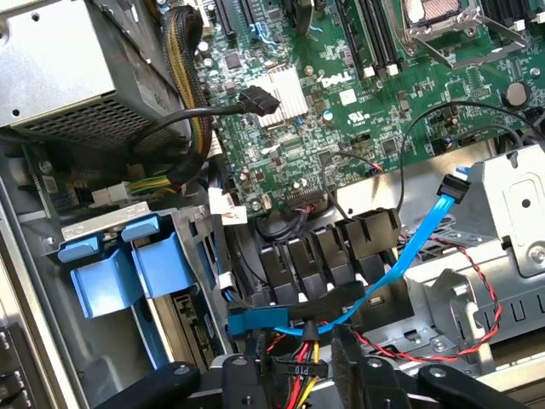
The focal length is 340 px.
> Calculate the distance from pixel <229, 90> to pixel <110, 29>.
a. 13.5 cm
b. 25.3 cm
a
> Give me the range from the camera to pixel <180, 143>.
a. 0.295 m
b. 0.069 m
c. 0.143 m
a
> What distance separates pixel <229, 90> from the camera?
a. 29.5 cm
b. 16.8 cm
a
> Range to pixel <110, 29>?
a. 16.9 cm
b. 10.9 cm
a
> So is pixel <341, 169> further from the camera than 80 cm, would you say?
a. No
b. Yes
a
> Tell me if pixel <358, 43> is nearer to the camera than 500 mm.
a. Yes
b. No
a
